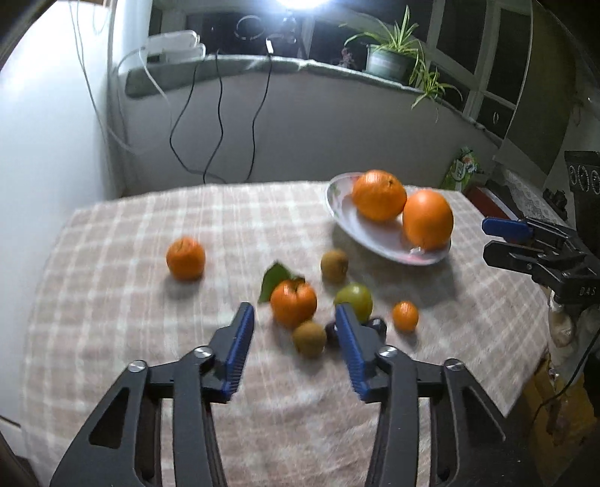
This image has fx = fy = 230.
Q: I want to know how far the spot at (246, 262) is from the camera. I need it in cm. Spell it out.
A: Twenty-three centimetres
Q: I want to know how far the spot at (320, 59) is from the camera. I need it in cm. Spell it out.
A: Ninety-eight centimetres
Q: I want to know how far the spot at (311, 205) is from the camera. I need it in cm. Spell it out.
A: Thirty-one centimetres
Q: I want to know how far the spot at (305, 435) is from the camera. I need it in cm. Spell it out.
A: Twelve centimetres
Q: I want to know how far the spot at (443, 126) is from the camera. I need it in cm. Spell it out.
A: Sixty-four centimetres
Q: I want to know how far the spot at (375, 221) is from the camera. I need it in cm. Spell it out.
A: Thirty centimetres
